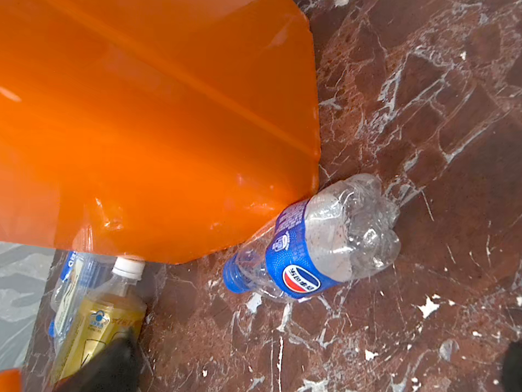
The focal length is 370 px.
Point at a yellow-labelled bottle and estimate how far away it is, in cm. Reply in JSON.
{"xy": [111, 312], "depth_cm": 37.9}
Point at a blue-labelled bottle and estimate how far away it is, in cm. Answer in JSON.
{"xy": [330, 241], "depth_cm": 23.2}
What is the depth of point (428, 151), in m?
0.264
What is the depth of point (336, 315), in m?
0.265
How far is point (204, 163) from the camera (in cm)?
23.6
